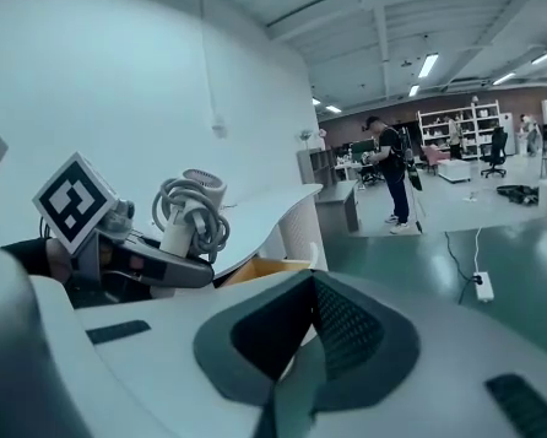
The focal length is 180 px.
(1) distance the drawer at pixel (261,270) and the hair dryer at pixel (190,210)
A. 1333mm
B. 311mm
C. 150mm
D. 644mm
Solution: D
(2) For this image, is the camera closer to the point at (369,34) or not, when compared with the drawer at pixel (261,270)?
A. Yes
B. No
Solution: B
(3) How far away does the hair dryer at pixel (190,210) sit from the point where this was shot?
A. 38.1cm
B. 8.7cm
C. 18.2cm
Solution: C
